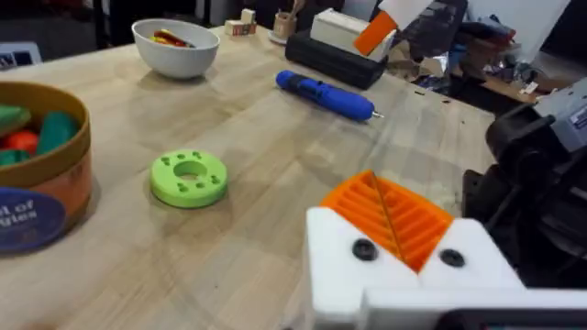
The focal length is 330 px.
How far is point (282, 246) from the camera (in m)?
0.359
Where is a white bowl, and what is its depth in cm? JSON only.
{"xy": [178, 62], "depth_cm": 57.1}
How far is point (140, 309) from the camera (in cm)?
27.3
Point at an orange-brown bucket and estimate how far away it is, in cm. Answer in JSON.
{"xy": [46, 183], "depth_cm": 26.0}
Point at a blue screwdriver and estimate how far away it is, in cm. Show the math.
Pixel: (341, 101)
Edge pixels: (278, 75), (380, 117)
Span in pixels = sqrt((380 - 278)^2 + (117 - 75)^2) = 110 px
Real span ≈ 22.4 cm
Depth = focal length * real span / span in pixels = 330 * 22.4 / 110 = 67.2 cm
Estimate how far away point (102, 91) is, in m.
0.530
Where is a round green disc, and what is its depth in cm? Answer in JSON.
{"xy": [188, 172], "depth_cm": 41.2}
